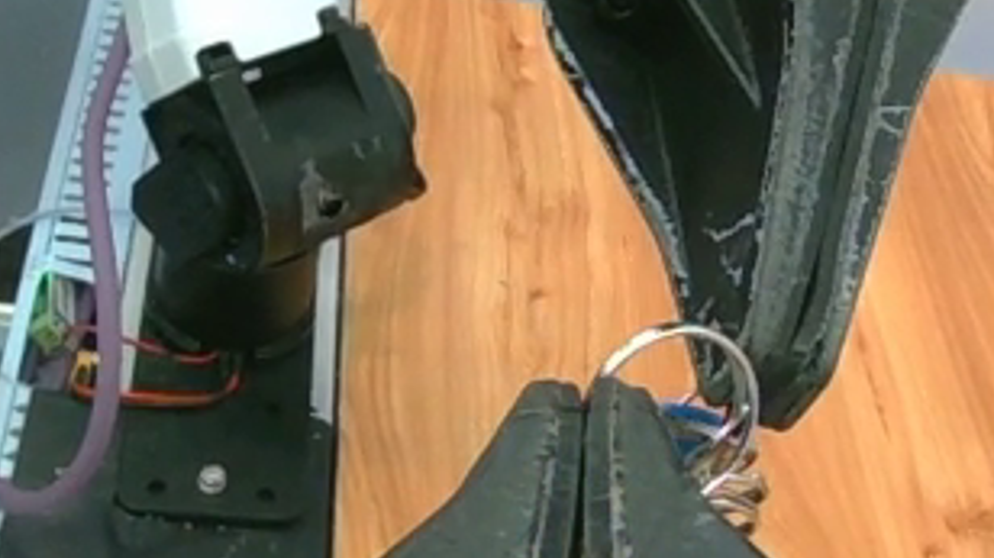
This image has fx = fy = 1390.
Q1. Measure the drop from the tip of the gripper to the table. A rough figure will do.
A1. 349mm

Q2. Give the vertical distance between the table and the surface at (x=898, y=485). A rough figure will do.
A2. 0mm

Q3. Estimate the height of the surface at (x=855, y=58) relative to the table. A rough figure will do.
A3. 373mm

